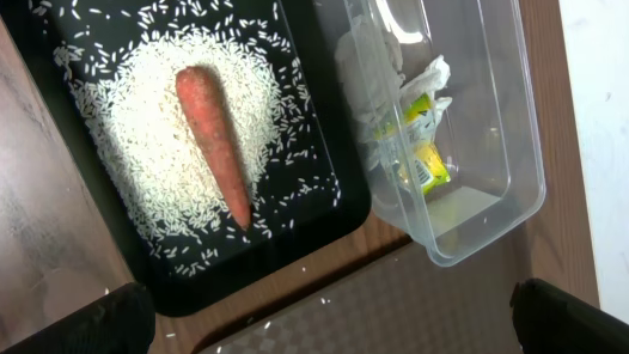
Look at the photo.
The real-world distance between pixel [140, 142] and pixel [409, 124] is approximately 20 cm.
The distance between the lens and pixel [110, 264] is 30 cm.
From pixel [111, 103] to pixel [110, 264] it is 12 cm.
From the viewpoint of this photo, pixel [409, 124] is 31 cm away.
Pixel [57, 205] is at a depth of 28 cm.
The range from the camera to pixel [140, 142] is 29 cm.
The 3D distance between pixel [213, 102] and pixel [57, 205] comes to 13 cm.
